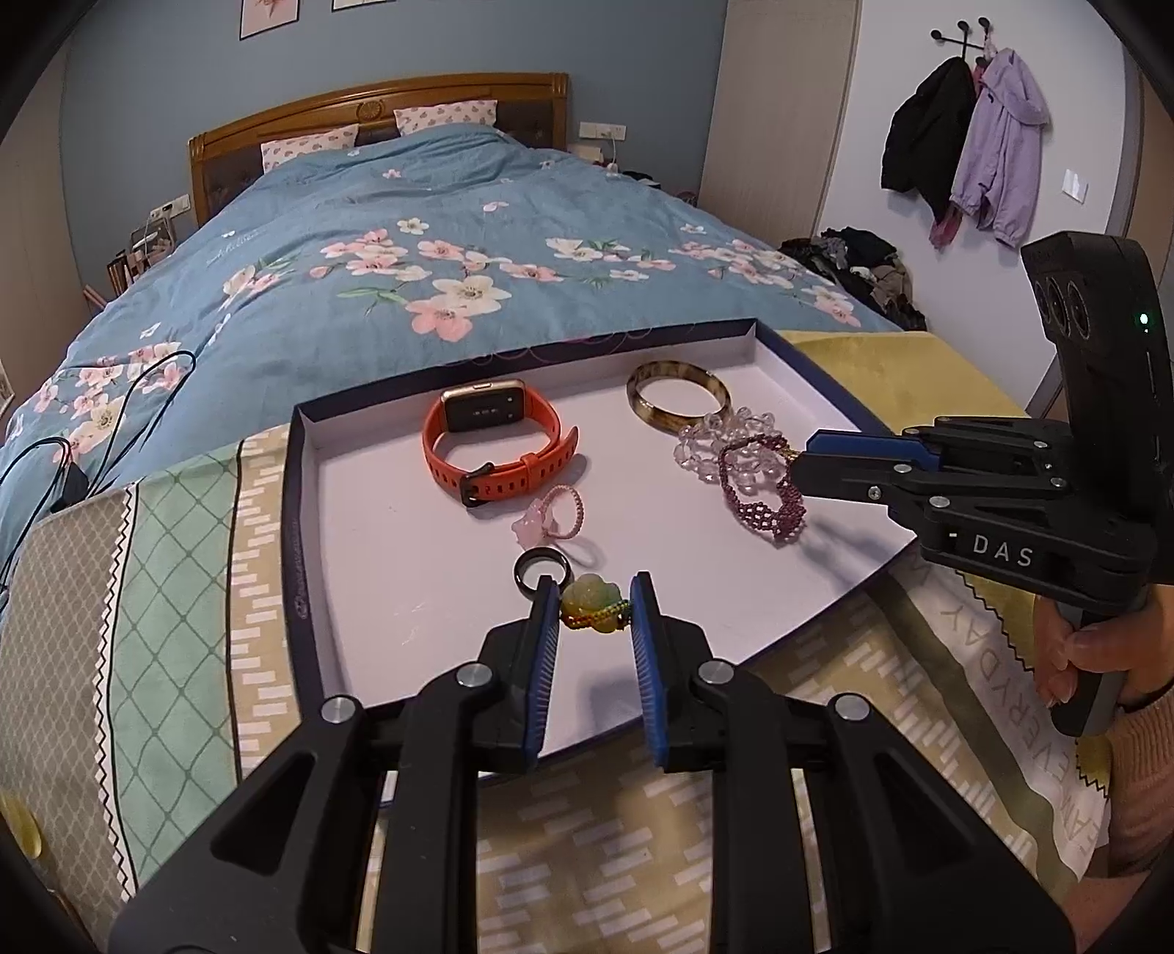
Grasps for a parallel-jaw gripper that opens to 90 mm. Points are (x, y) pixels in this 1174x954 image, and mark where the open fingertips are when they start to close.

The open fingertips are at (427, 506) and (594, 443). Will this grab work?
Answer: Yes

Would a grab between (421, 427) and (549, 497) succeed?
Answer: Yes

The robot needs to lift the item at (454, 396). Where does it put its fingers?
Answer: [[409, 456], [593, 438]]

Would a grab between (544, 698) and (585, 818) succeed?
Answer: Yes

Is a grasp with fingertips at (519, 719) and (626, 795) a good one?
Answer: Yes

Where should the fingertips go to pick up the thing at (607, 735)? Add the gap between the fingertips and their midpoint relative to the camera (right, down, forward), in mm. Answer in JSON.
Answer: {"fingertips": [[571, 715], [605, 782]], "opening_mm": 25, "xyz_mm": [-1, 87, 123]}

